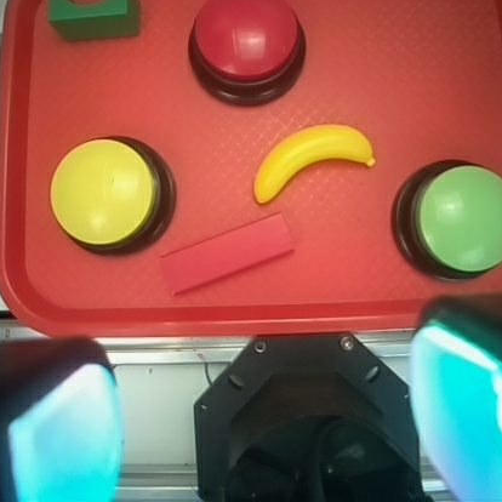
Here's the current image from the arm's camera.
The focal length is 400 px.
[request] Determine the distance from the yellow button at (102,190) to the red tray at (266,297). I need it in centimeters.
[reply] Approximately 13.2 cm
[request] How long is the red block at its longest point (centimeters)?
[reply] Approximately 9.0 cm
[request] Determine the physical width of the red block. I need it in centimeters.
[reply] Approximately 2.7 cm
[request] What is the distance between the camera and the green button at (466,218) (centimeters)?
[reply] Approximately 25.7 cm
